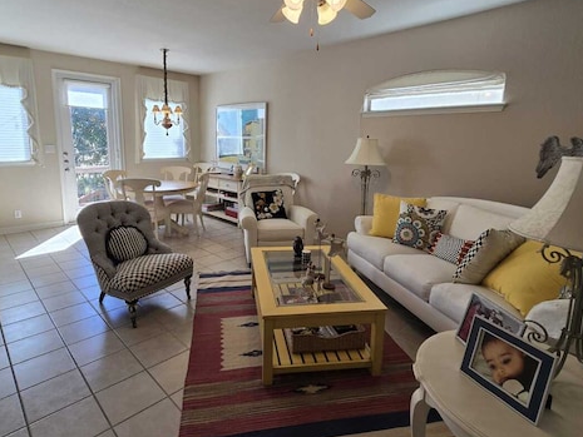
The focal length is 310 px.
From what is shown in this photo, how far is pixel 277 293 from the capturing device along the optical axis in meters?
2.05

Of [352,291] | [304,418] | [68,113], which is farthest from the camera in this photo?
[68,113]

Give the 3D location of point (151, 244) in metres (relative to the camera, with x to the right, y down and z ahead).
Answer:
(-1.25, 0.22, 2.76)

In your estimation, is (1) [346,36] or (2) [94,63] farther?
(2) [94,63]

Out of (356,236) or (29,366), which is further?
(356,236)

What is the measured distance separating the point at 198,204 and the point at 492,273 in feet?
11.4

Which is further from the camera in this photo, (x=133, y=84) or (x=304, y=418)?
(x=133, y=84)

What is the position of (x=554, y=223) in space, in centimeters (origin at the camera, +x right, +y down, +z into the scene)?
(75, 1, 93)

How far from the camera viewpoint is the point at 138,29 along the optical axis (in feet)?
10.4

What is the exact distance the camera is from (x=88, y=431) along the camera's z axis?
62.6 inches

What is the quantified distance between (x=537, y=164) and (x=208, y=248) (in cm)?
349

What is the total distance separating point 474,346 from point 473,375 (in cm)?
9

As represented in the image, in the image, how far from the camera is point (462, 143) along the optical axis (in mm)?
2970

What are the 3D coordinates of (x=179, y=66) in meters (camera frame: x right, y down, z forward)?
(-1.92, -2.61, 5.05)

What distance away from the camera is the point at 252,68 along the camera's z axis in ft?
15.7

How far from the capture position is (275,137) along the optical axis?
469cm

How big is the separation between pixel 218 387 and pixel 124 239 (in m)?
1.43

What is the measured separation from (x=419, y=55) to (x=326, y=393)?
3.12 metres

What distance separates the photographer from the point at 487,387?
104cm

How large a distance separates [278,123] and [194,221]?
6.30ft

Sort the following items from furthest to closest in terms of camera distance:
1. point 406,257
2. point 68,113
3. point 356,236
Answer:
point 68,113
point 356,236
point 406,257

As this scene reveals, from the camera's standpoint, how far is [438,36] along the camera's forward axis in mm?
2938

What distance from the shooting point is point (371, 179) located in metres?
3.73
